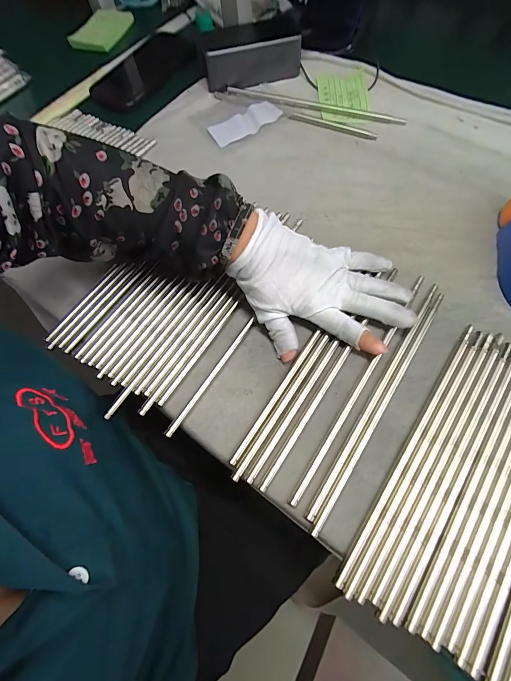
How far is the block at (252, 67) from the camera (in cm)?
43.4
